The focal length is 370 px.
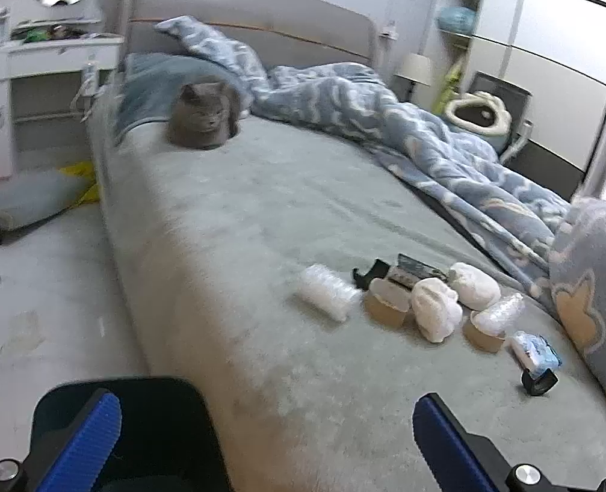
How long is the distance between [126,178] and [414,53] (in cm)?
247.6

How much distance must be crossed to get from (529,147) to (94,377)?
2.44 meters

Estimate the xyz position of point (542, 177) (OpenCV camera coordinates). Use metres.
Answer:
(1.475, -0.459, 1.904)

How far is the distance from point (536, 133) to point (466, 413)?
227.0 centimetres

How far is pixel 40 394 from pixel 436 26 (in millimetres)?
3197

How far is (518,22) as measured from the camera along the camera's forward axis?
6.009 ft

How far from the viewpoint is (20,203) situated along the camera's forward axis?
3.319 ft

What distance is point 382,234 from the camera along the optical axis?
0.56 metres

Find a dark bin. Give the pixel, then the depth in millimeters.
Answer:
(140,470), 497 millimeters

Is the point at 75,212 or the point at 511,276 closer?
the point at 511,276

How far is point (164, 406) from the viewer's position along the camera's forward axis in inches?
16.82

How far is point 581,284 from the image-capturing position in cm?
40.9

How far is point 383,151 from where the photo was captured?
1.01 meters

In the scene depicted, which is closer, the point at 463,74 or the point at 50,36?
the point at 50,36

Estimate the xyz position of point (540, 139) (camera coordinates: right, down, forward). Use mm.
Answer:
(1474, -695, 1885)

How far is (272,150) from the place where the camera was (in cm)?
82.9

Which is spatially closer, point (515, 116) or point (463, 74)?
point (515, 116)

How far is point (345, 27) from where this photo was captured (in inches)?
77.15
